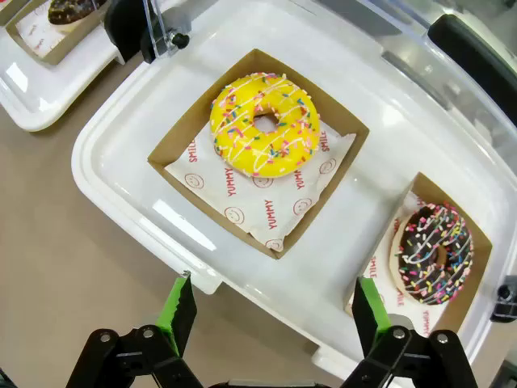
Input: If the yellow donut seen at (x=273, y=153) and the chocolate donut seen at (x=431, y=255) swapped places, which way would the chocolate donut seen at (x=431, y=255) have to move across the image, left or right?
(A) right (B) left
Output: B
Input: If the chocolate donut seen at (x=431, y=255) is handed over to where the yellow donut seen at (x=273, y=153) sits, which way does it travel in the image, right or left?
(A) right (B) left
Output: B
